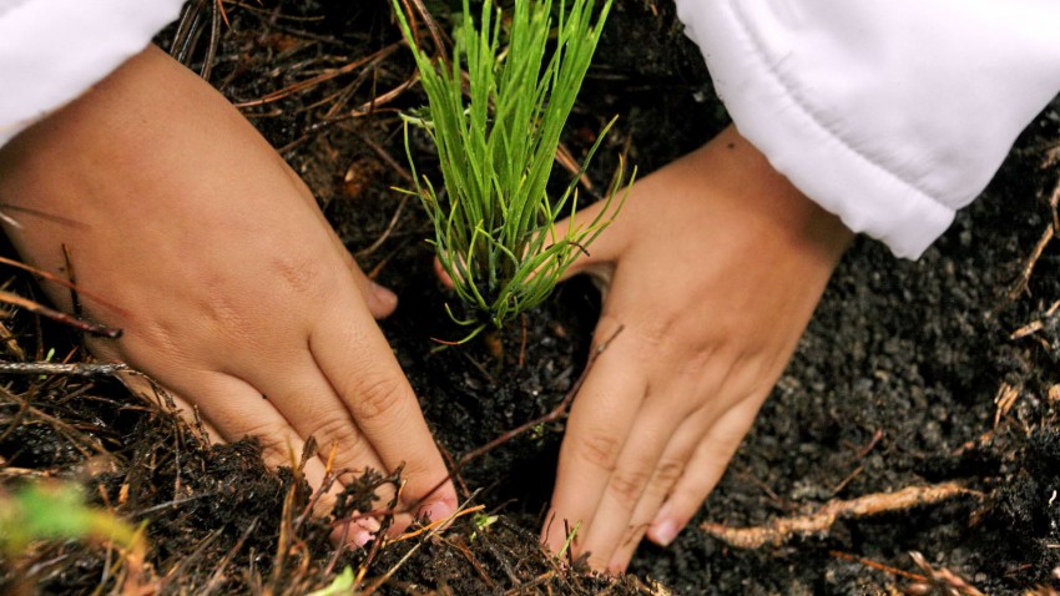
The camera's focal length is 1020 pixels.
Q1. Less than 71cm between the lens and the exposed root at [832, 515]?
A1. yes

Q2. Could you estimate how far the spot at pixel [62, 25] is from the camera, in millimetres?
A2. 248mm

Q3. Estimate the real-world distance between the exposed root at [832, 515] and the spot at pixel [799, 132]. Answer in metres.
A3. 0.128m

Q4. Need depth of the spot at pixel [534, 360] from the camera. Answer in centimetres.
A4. 32.9cm

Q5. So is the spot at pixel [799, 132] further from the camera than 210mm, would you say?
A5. yes

